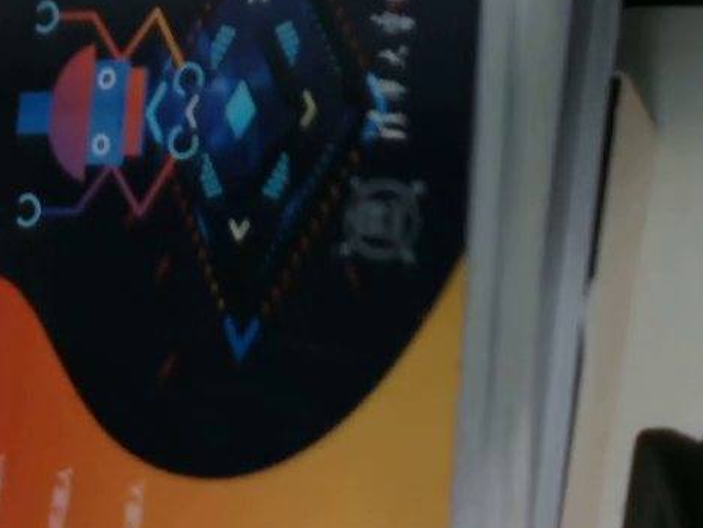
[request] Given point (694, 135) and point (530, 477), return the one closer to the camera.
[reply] point (530, 477)
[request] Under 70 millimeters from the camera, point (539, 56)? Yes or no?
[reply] no
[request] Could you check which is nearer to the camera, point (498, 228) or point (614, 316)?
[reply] point (498, 228)
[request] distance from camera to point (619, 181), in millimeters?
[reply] 211 millimeters
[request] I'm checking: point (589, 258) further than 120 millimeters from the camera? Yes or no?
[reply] yes
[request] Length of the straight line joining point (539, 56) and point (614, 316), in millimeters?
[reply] 73 millimeters
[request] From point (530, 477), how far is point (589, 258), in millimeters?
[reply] 49 millimeters
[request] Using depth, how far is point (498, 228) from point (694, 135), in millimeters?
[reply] 92 millimeters
